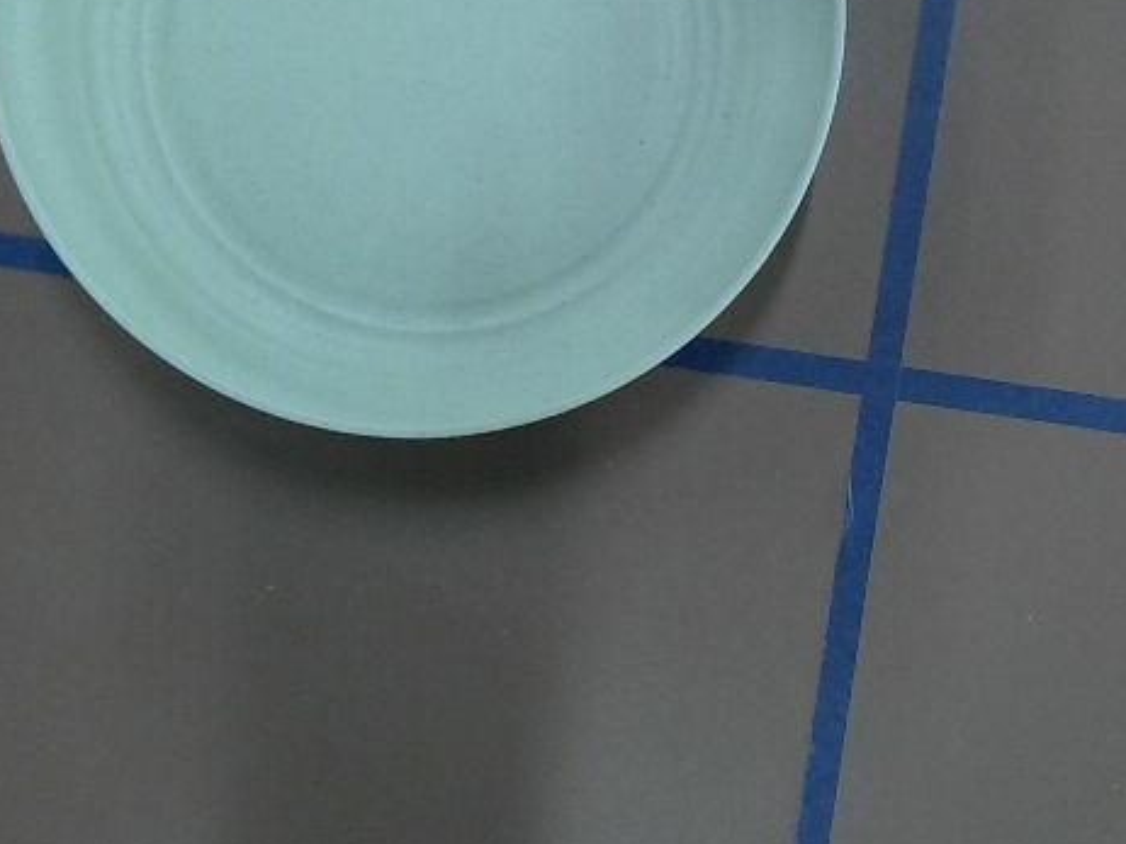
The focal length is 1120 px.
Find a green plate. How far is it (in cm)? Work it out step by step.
Location: (414, 130)
Edge pixels: (8, 161), (818, 161)
Size in the image = 818 - 8 = 810 px
Actual size: about 21.5 cm
Depth = focal length * actual size / size in the image = 1120 * 21.5 / 810 = 29.7 cm
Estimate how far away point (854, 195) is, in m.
0.34
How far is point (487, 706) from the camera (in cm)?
33.3
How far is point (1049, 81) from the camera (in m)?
0.34
